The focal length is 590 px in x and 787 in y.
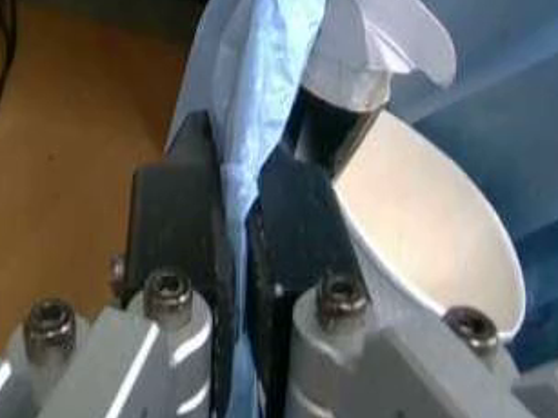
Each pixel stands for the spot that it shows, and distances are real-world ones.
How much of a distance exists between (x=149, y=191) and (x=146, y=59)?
1149 mm

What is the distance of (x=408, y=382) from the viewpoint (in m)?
0.082

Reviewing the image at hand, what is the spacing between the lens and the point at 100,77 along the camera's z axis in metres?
1.121

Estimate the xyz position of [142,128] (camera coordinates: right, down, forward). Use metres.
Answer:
(-0.271, -0.120, 1.141)

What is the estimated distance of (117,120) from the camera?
43.77 inches

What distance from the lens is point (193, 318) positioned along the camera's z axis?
0.092 metres

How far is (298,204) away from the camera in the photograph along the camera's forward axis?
0.113 metres

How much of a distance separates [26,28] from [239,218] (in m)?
1.092

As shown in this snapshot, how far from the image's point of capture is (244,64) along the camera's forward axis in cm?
11.4

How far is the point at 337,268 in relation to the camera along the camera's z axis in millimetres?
103

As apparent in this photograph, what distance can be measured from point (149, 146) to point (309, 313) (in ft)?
3.515

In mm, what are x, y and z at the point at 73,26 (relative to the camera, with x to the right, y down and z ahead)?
(-414, -277, 1126)

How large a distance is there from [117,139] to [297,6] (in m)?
1.034

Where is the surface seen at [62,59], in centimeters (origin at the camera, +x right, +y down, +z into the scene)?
(-42.0, -21.8, 108.4)

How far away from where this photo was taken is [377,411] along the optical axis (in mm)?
90

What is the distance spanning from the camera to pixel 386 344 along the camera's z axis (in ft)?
0.278
